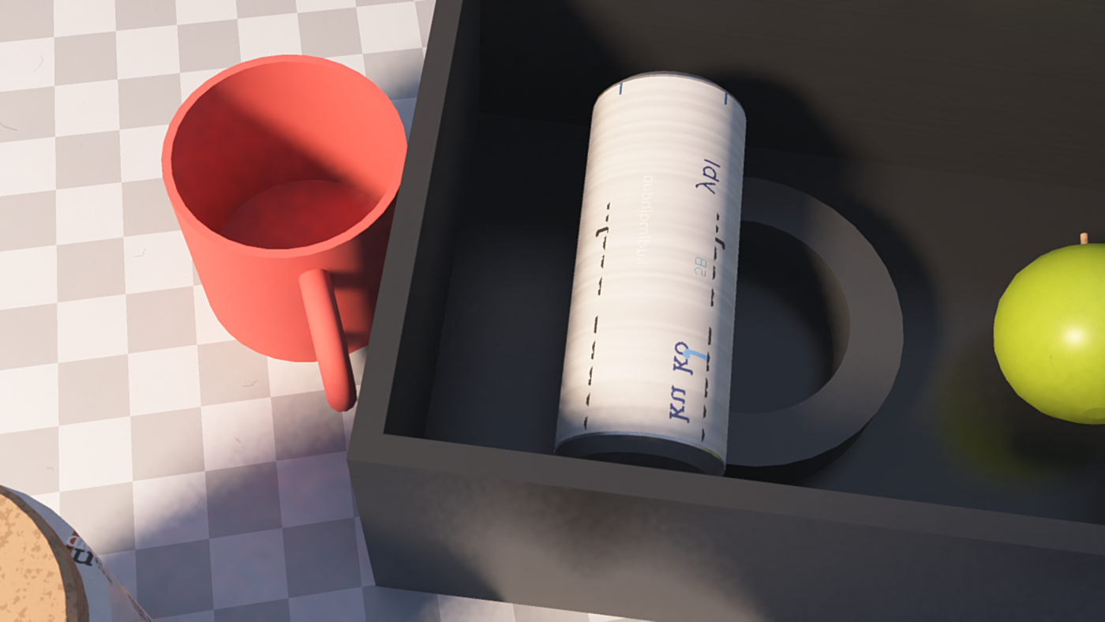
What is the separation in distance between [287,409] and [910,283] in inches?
9.26

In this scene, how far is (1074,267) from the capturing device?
0.443 m

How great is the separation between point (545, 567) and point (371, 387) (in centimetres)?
9.2

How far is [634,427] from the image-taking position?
39.0 centimetres

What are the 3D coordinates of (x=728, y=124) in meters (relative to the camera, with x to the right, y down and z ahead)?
(0.058, -0.062, 0.442)

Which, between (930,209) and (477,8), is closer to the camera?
(477,8)

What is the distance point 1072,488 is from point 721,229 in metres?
0.163

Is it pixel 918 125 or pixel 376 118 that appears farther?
pixel 918 125

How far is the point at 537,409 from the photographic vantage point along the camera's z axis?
18.59 inches

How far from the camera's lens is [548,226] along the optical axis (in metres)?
0.506

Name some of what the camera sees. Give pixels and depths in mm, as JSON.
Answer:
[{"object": "mug", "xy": [288, 190], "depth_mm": 506}]

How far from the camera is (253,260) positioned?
1.353 feet

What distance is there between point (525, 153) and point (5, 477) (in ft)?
0.727

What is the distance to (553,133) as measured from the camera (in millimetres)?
526

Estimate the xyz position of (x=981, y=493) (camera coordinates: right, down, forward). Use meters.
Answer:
(0.150, 0.064, 0.467)

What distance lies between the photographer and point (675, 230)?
417 millimetres

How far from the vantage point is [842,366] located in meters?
0.460

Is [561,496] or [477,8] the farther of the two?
[477,8]
